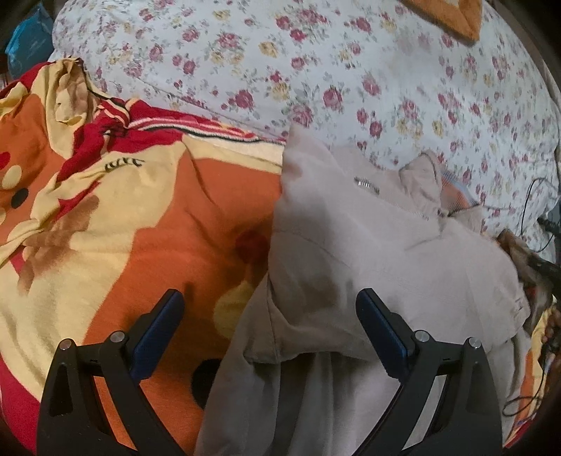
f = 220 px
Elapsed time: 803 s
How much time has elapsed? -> 803 seconds
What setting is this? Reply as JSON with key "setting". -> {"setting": "a surface covered with patterned fabrics, possibly a bed or sofa"}
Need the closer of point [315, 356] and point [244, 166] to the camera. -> point [315, 356]
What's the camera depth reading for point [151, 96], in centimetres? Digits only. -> 23.3
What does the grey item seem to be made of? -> It seems to be made of soft woven fabric.
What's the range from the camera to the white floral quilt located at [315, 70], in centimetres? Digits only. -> 20.9
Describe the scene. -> A crumpled grey garment lies on top of colourful patterned fabric in orange, red and yellow. Behind it is pale fabric with a floral print. Dark rounded gripper fingers show along the bottom edge.
